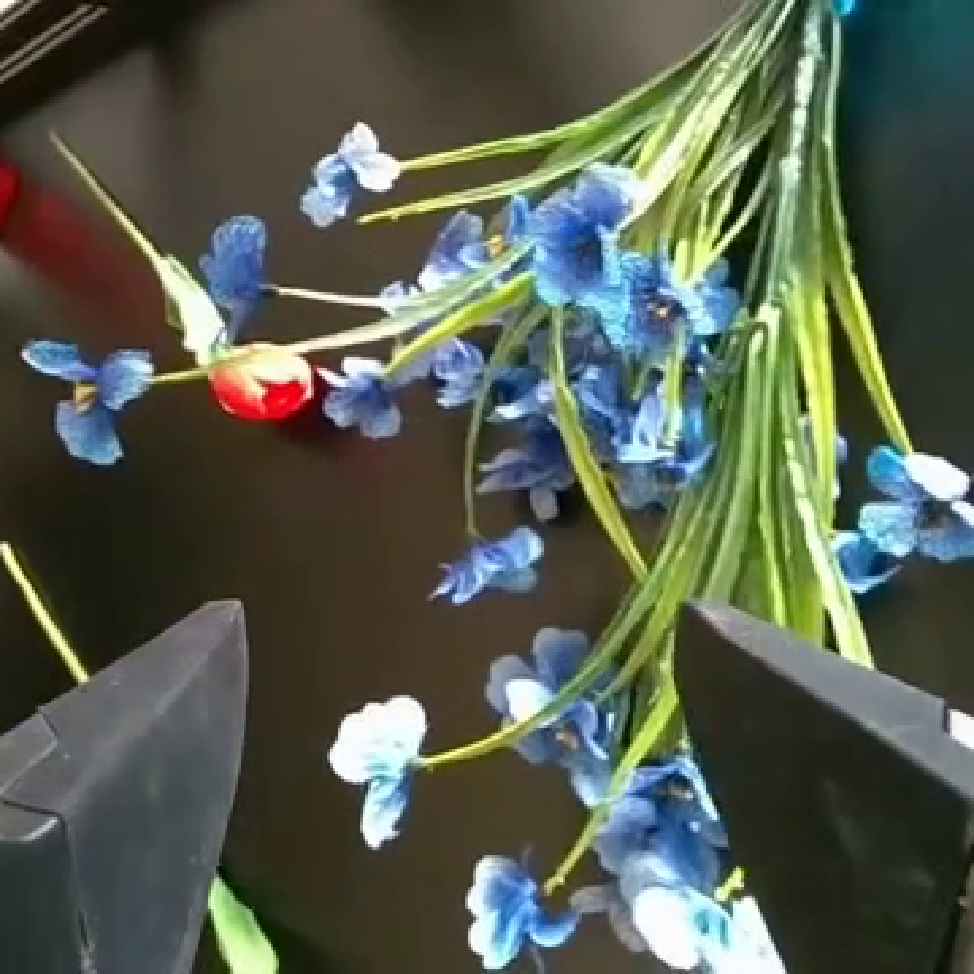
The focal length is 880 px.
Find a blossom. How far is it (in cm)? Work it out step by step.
Pixel: (926, 523)
Opposite edges: (937, 557), (952, 464)
Apparent size = sqrt((952 - 937)^2 + (557 - 464)^2) = 94 px
True size: about 2.5 cm
Distance from the camera = focal length * true size / apparent size = 880 * 2.5 / 94 = 23.4 cm
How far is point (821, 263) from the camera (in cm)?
25.9
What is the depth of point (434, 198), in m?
0.364
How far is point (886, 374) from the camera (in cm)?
24.9
